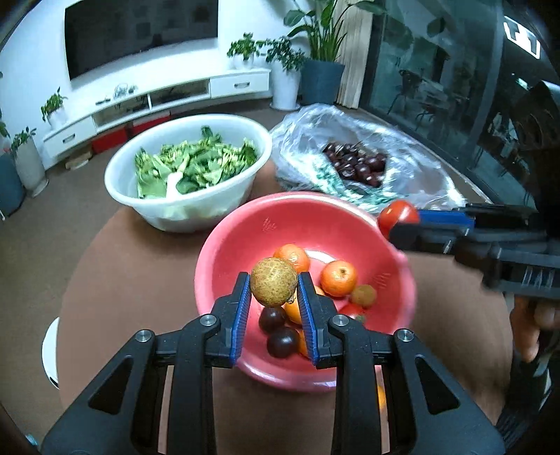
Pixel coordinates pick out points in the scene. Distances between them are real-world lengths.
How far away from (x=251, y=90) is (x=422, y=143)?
1.842 m

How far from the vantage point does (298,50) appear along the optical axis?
165.2 centimetres

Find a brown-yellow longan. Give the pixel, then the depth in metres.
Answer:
[274, 281], 0.106 metres

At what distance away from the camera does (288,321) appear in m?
0.186

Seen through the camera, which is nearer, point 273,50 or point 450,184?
point 450,184

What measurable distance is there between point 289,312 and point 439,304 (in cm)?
20.8

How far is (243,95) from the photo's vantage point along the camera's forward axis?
1.922 meters

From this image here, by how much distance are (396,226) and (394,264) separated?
8.7 cm

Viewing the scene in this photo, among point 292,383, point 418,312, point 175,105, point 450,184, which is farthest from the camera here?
point 175,105

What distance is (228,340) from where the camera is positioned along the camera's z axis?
0.071 meters

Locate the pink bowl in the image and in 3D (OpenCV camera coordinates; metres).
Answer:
[245,224], at (-0.028, 0.000, 0.216)

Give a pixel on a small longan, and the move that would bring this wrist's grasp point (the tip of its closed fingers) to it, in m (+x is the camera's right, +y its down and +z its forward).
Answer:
[364, 296], offset (0.091, 0.036, 0.063)

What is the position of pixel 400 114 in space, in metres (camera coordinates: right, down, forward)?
(1.573, -1.370, 2.079)

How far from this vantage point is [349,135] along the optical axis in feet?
1.026

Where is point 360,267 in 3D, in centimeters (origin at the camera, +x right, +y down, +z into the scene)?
(9.8, 4.8, 22.6)

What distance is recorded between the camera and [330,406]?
14.0cm

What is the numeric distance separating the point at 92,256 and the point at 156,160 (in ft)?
0.571

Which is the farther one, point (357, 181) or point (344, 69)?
point (344, 69)

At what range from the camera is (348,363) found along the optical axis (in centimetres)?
5.5

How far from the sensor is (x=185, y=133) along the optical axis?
0.328 metres
